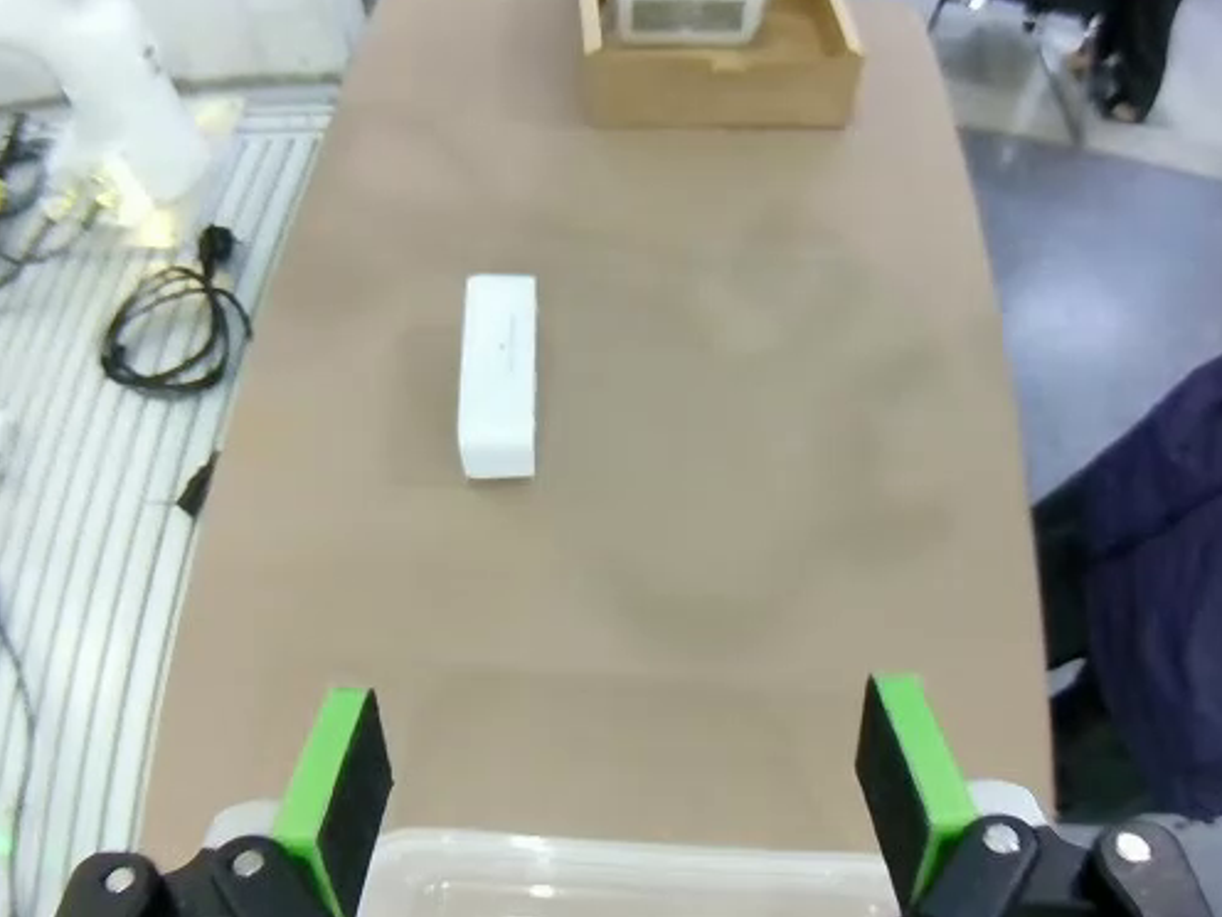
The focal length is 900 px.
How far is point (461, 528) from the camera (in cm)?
60.1
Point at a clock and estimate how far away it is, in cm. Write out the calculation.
Pixel: (498, 368)
Opposite edges: (495, 479), (498, 275)
Size in the image = √((498 - 495)² + (479 - 275)²) = 204 px
True size ≈ 14.1 cm
Depth = focal length × true size / size in the image = 900 × 14.1 / 204 = 62.2 cm
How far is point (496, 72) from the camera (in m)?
0.813
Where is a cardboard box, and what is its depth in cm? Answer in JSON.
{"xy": [720, 62], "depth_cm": 71.1}
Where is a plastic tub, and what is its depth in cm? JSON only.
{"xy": [634, 903], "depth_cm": 49.0}
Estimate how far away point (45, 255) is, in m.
0.838
